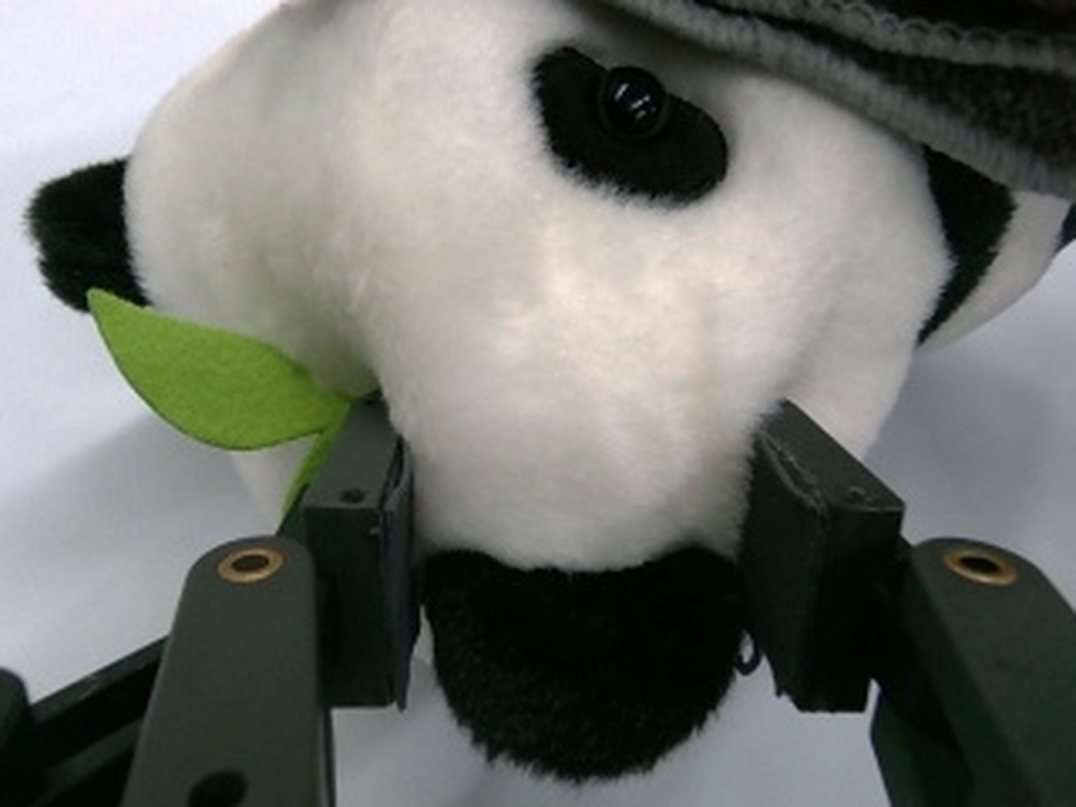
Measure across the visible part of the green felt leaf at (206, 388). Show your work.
True span ≈ 1.5 cm
Edges: (191, 435), (225, 333)
Span in the image = √((225 − 191)² + (435 − 333)²) = 108 px
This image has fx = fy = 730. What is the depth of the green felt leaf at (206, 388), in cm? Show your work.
Depth = focal length × true span / span in the image = 730 × 1.5 / 108 = 10.1 cm
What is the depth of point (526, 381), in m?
0.10
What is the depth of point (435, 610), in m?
0.09
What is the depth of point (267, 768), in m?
0.05
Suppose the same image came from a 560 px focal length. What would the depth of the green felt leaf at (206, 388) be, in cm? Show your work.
Depth = focal length × true span / span in the image = 560 × 1.5 / 108 = 7.8 cm
